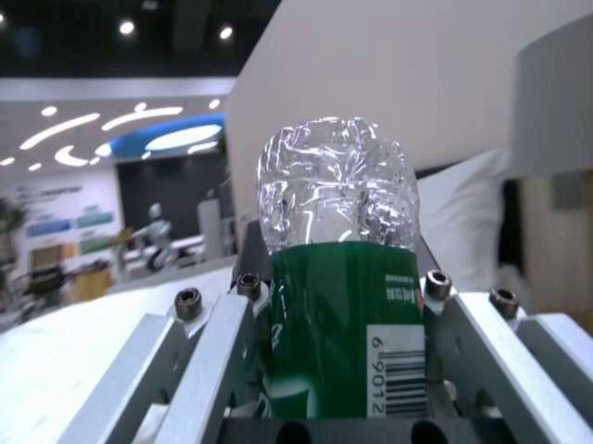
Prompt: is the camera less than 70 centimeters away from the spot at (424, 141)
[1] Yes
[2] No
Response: 2

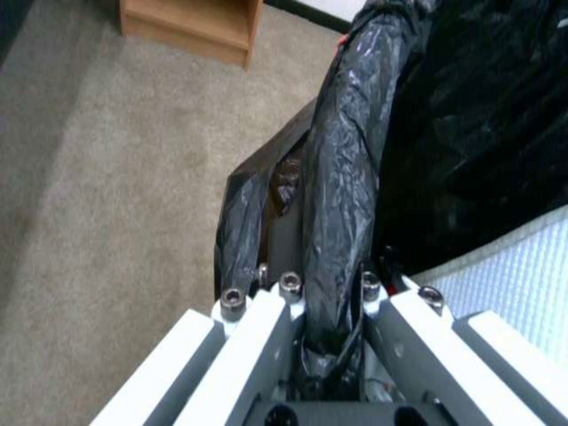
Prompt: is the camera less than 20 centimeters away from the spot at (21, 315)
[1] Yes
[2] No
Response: 2

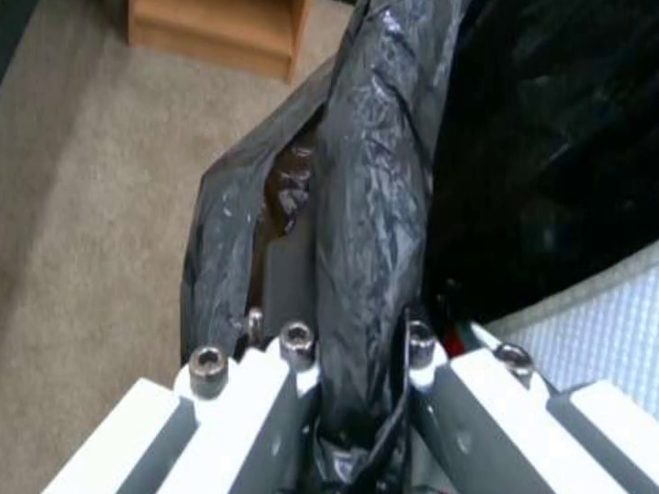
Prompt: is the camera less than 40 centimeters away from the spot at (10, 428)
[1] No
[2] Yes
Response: 1

